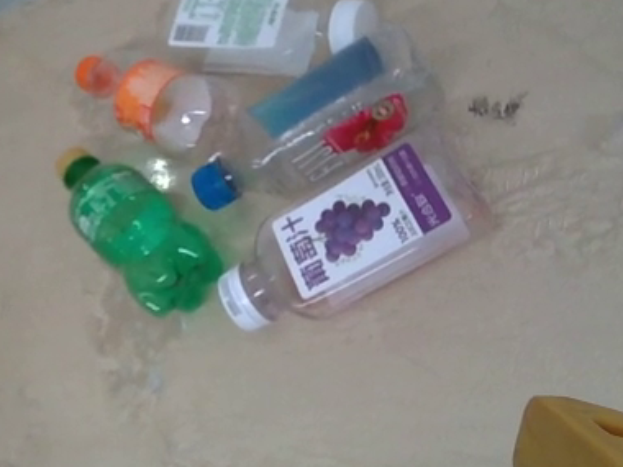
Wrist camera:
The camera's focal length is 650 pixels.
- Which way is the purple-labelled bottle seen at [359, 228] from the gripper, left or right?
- Right.
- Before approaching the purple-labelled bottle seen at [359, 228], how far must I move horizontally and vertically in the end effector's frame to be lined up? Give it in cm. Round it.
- 6 centimetres right; 10 centimetres down.
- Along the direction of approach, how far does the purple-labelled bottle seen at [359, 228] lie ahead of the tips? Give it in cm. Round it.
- Approximately 24 centimetres.
